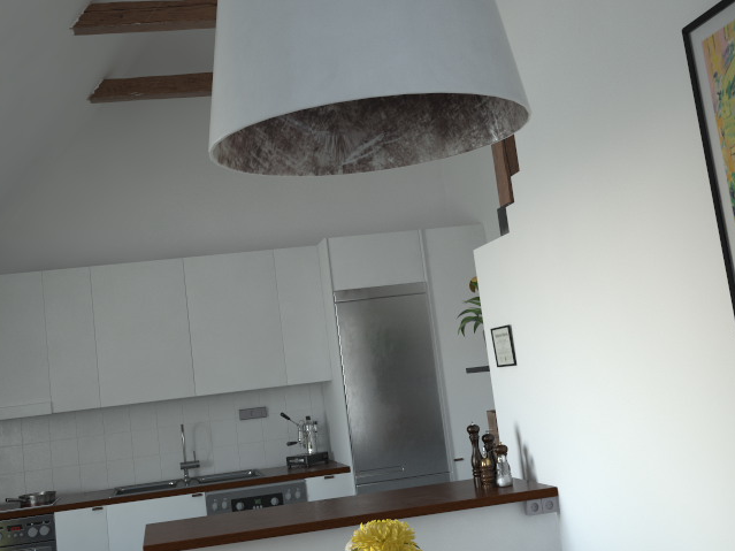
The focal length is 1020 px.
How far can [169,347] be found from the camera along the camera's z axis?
6.59 metres

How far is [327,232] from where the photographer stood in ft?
24.2

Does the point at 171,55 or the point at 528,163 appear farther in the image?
the point at 171,55

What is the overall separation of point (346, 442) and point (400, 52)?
4.83m

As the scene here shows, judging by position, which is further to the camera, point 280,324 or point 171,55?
point 171,55

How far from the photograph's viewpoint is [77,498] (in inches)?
251

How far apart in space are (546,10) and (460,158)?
3303 millimetres

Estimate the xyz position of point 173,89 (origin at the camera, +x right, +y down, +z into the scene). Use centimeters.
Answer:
(-132, -126, 682)

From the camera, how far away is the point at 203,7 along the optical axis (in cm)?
556

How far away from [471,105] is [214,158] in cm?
63

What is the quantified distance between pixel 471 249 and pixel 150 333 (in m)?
2.17

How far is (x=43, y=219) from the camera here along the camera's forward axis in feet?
22.9

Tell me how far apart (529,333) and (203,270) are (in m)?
2.92

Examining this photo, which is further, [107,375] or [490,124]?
[107,375]

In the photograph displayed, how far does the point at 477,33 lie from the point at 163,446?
18.0 ft

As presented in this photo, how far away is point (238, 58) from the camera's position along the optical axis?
2.00m

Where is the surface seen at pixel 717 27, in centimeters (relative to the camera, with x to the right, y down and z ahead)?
(93, -66, 270)

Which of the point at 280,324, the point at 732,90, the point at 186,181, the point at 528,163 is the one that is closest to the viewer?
the point at 732,90

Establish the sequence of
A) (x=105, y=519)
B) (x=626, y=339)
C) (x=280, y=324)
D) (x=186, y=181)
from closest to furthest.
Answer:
(x=626, y=339)
(x=105, y=519)
(x=280, y=324)
(x=186, y=181)

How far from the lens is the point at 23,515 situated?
6.03m

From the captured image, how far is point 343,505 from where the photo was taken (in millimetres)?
4464

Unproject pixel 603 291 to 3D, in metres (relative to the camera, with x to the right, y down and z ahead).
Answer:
(0.83, 0.06, 3.64)

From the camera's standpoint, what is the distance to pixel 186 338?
6.62 metres
